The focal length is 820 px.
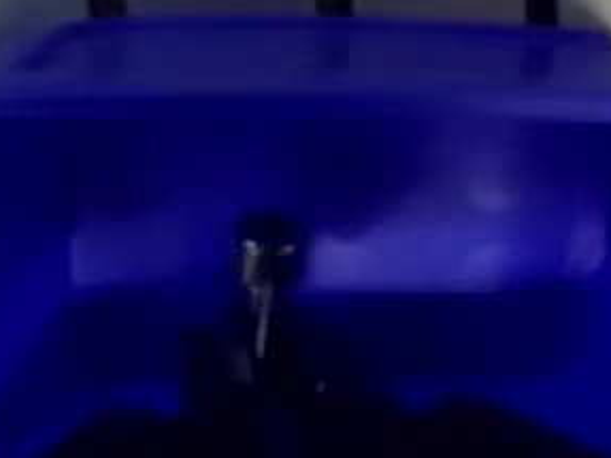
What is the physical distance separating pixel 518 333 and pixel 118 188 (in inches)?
4.26

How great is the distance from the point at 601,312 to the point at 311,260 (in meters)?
0.077

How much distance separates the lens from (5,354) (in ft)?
0.561

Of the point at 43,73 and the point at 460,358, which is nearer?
the point at 43,73

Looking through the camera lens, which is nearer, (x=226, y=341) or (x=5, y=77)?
(x=5, y=77)

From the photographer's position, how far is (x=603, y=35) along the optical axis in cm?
18.5

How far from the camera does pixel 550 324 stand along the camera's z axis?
0.209 metres

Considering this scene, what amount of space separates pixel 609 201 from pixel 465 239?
3.9cm

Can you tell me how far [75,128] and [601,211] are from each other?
0.425 feet

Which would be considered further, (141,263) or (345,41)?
(141,263)

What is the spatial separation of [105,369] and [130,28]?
84 mm

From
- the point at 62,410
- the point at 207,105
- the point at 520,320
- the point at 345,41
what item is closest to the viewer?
the point at 207,105

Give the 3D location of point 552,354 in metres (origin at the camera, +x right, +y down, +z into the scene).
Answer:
(0.067, 0.032, 0.209)

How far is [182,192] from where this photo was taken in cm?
18.6

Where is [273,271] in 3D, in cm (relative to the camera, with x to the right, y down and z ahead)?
(-0.6, 0.9, 16.4)

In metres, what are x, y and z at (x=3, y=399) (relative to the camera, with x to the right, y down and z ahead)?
(-0.067, 0.038, 0.171)

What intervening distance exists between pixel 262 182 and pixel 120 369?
0.059 metres

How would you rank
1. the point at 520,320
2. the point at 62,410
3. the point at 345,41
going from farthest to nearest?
the point at 520,320
the point at 62,410
the point at 345,41

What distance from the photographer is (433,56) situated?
13.4 cm

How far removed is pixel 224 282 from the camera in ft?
0.642

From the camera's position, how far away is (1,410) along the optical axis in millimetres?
170

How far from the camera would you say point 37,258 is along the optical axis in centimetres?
17.6

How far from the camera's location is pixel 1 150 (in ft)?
0.511
